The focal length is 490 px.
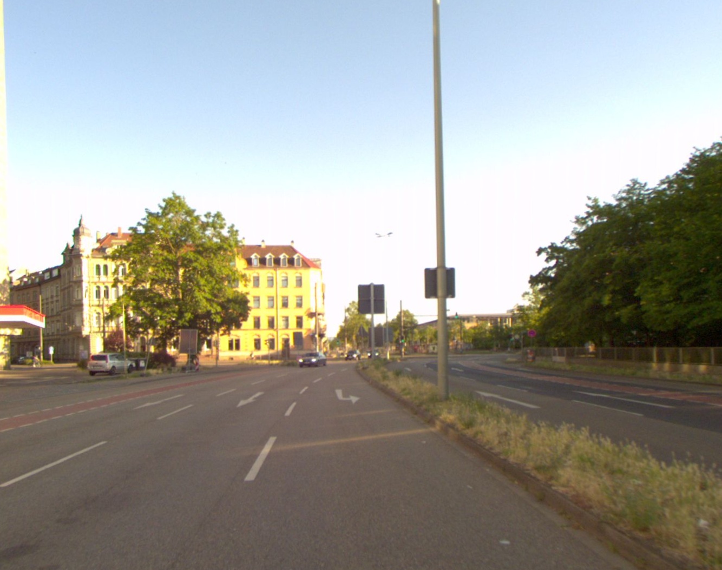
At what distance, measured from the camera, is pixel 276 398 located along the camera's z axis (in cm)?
1651

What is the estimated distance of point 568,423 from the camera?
10.4 metres

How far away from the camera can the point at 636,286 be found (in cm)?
2936

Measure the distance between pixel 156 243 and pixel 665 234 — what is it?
122ft

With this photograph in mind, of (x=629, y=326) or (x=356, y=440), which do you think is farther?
(x=629, y=326)

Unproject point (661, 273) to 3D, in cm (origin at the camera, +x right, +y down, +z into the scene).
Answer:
(1418, -34, 2590)

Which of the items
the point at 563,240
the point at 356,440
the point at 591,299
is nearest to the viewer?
the point at 356,440

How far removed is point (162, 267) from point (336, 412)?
34523 mm

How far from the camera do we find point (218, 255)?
4881 centimetres

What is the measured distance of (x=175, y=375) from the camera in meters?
33.7

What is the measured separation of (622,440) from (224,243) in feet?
132

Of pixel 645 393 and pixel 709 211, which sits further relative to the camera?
pixel 709 211

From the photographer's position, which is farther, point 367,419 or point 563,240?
point 563,240

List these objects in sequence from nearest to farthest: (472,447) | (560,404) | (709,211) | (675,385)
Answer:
(472,447) → (560,404) → (675,385) → (709,211)

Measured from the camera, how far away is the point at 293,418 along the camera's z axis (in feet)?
38.2

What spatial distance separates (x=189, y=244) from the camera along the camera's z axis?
5159cm

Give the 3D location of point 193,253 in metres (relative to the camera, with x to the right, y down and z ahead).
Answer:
(-15.07, -2.70, 42.81)

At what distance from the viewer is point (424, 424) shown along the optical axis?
995 centimetres

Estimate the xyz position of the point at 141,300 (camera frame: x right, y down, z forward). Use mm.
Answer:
(-23242, 1699, 49459)

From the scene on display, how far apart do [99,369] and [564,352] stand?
124ft

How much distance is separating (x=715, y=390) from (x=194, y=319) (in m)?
39.4

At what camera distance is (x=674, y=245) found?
1004 inches

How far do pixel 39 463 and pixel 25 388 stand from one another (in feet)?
63.3
